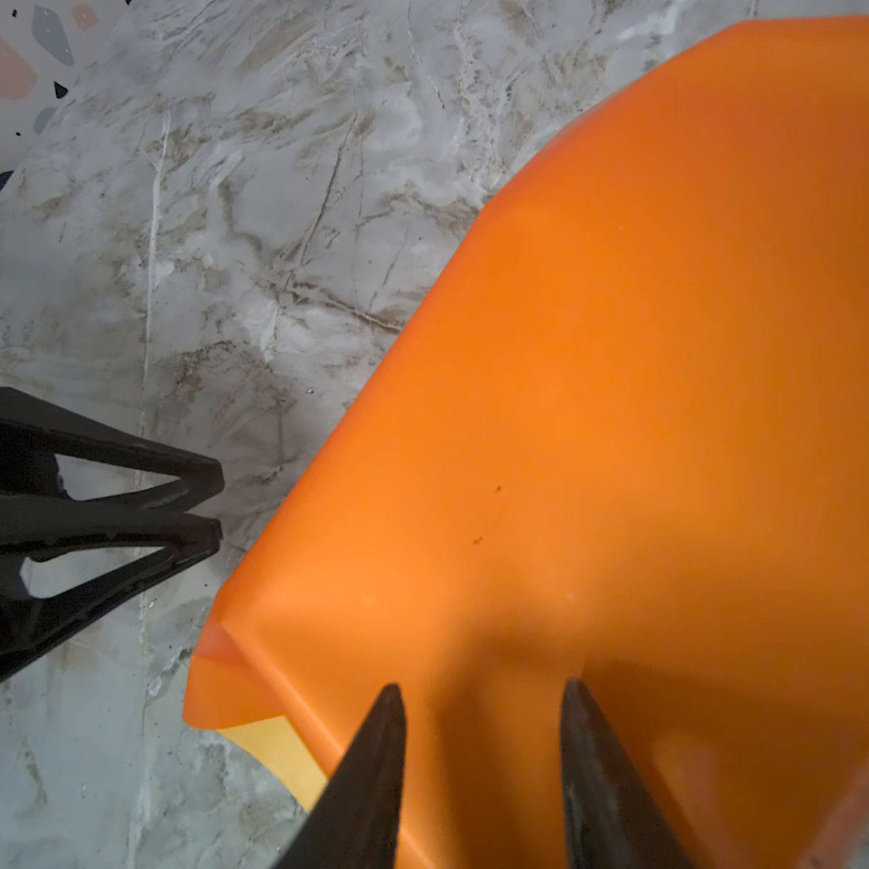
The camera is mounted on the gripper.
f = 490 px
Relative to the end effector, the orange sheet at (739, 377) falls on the right.
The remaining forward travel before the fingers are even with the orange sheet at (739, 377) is 2.8 cm.
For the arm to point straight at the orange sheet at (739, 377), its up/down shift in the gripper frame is 5.4 cm up.
